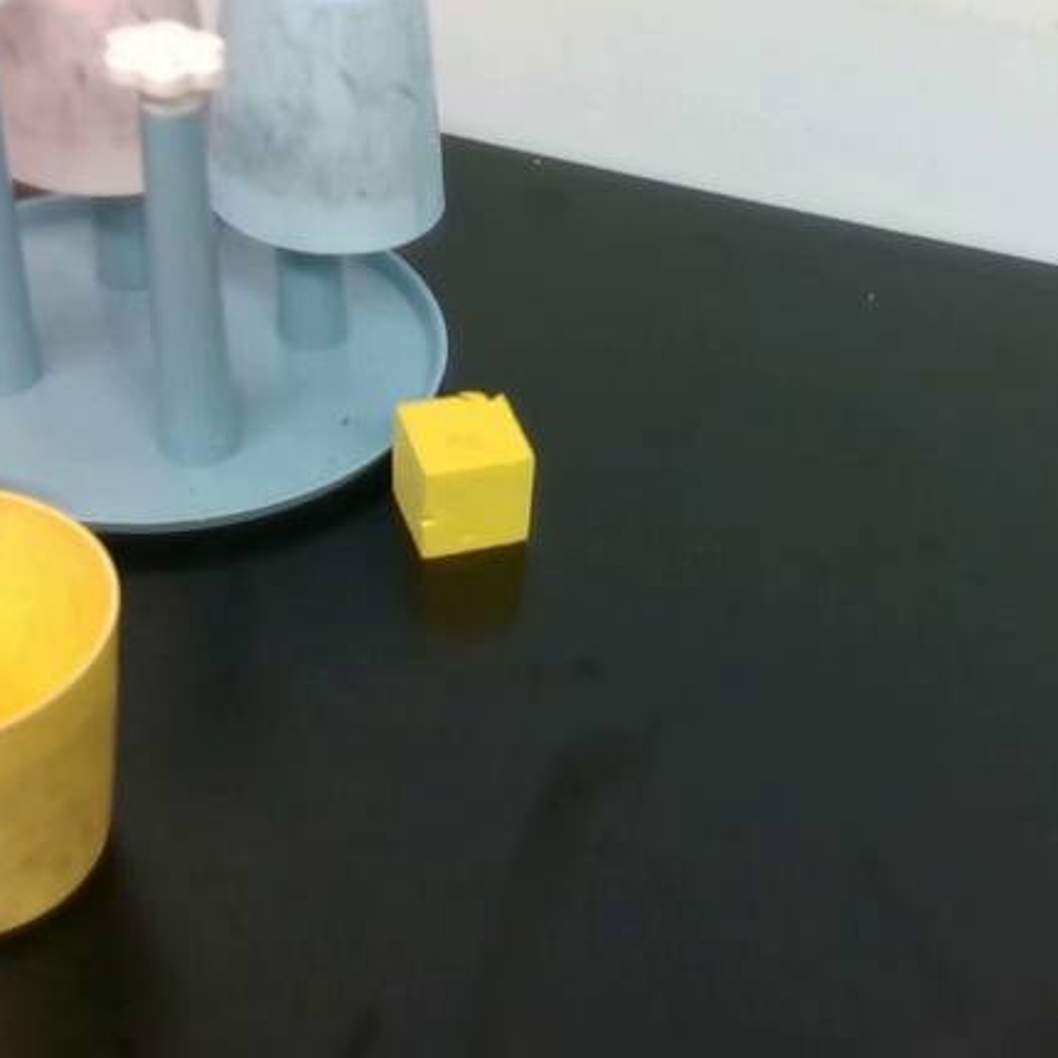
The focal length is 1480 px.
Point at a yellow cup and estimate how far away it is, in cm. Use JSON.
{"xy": [47, 589], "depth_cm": 35.6}
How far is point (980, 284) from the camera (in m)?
0.63
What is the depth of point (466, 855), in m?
0.39
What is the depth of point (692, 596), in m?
0.47
